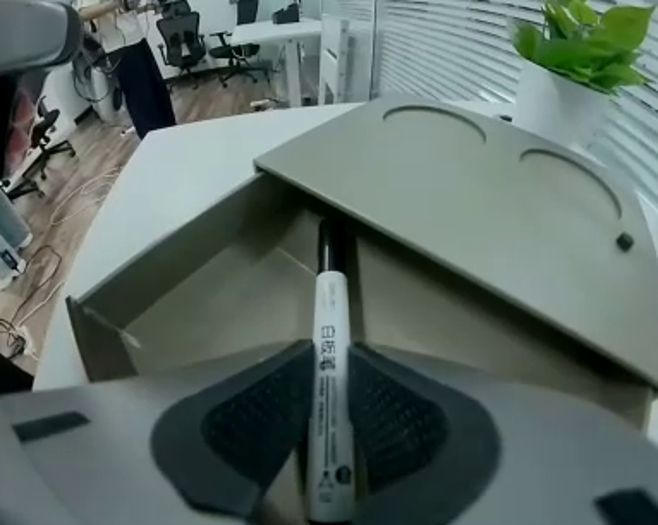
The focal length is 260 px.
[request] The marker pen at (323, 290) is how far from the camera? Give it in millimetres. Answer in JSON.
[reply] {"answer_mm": 129}
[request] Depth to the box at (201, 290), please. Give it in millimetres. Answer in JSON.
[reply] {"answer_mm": 142}
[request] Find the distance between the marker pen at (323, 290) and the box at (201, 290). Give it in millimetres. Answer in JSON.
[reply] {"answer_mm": 71}
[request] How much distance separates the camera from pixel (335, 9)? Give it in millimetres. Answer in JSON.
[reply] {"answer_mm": 1119}
